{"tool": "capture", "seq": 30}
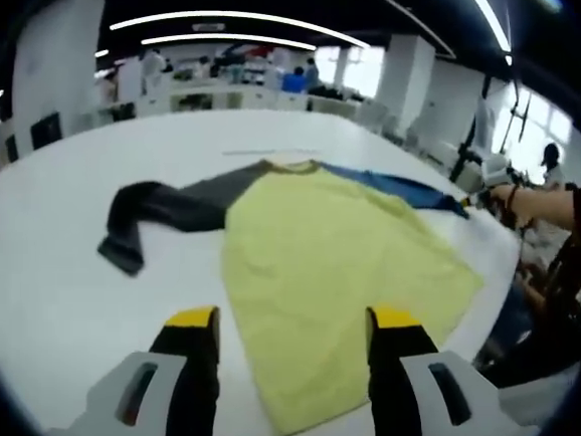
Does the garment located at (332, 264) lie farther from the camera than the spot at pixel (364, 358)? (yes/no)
Yes
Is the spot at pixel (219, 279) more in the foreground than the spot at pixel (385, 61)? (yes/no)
Yes
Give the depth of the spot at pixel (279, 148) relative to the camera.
21.2 inches
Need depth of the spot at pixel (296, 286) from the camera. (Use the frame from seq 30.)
8.4 inches
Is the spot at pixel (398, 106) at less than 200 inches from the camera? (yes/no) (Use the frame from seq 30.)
Yes
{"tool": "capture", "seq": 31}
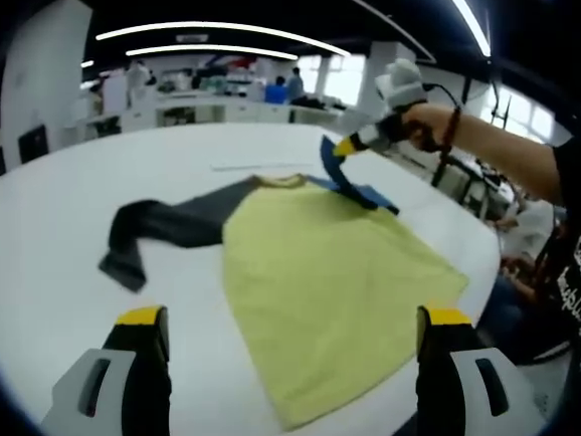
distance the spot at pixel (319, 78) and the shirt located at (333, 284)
257.4 inches
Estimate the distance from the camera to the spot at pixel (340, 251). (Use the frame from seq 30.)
10.4 inches
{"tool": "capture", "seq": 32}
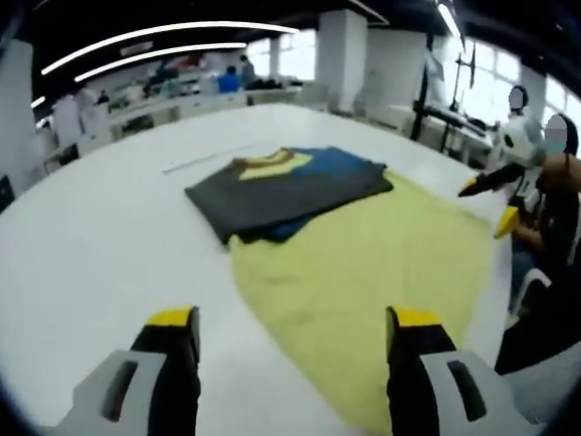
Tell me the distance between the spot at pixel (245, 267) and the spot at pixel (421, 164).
19.2 inches
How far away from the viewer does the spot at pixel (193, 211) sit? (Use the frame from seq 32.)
10.6 inches
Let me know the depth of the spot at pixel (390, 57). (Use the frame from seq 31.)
120.3 inches
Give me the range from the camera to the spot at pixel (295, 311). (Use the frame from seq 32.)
6.3 inches
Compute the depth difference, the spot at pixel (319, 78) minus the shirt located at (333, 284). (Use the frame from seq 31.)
196.8 inches
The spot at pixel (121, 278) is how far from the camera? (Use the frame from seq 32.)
6.7 inches
